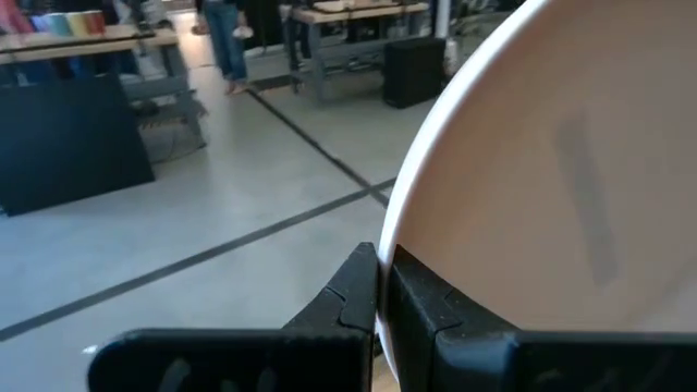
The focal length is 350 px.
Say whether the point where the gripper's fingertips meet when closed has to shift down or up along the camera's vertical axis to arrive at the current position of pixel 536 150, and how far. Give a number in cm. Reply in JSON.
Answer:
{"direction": "up", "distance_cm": 3.4}

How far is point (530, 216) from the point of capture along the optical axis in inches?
4.80

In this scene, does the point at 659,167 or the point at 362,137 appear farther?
the point at 362,137

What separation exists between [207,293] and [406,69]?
8.785 ft

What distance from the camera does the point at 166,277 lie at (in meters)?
1.756

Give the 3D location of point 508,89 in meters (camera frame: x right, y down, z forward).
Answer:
(0.043, -0.030, 0.095)

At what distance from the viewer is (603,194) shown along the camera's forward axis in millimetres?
125

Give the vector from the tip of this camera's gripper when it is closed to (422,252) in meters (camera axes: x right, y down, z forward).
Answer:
(0.012, -0.002, 0.000)

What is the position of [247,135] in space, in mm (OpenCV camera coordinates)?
(-905, -555, 3095)

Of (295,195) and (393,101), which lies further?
(393,101)

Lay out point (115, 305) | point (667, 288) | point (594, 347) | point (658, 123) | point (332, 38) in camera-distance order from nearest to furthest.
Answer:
1. point (594, 347)
2. point (658, 123)
3. point (667, 288)
4. point (115, 305)
5. point (332, 38)

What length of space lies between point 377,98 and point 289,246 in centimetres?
234.8

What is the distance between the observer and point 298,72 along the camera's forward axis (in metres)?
3.821

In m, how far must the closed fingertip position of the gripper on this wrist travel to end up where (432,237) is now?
0.017

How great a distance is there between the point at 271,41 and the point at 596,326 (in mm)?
5720

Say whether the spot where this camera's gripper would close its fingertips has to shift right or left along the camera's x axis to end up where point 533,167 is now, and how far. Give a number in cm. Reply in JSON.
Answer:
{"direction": "right", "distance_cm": 4.9}

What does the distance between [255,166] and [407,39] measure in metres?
2.054

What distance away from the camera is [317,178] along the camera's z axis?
8.251 feet

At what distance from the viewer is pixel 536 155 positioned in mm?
112

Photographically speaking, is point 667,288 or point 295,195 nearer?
point 667,288

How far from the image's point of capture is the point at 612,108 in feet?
0.357

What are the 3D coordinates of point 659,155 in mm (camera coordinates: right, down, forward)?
(105, -15, 119)

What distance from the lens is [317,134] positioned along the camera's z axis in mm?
3080

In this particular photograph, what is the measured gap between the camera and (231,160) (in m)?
2.729

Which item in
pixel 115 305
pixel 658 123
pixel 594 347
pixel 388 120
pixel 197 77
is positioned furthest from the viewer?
pixel 197 77

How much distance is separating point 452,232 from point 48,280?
2.291m
